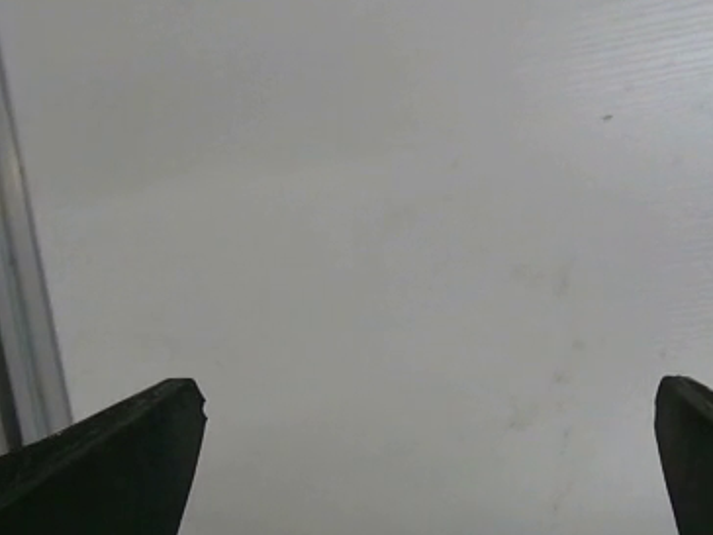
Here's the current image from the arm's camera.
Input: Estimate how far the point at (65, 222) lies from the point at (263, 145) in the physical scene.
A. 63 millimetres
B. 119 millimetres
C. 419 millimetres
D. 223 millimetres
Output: B. 119 millimetres
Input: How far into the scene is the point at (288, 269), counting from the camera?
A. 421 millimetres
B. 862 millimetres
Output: A. 421 millimetres
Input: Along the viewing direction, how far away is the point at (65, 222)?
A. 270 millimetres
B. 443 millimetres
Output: B. 443 millimetres
